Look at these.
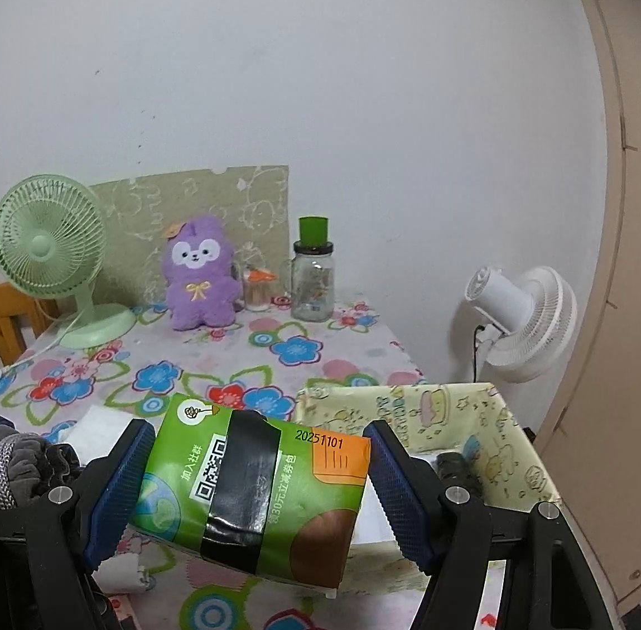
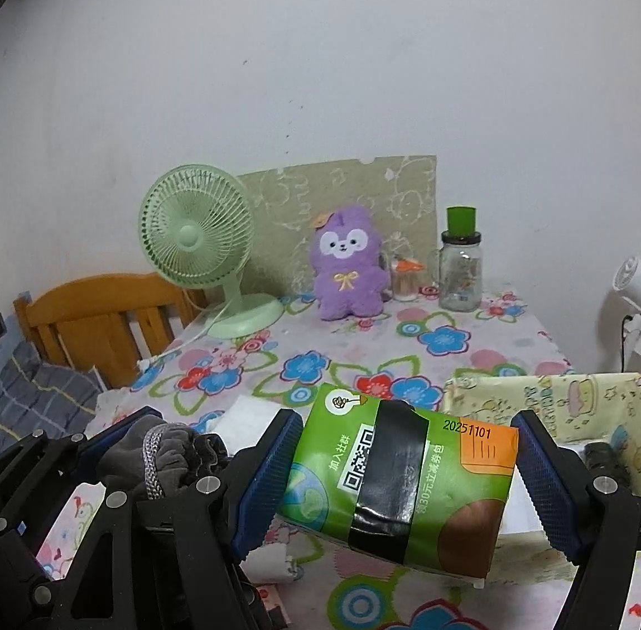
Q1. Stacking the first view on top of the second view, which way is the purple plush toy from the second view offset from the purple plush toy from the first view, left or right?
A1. right

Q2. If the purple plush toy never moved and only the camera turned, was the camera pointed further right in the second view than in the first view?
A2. no

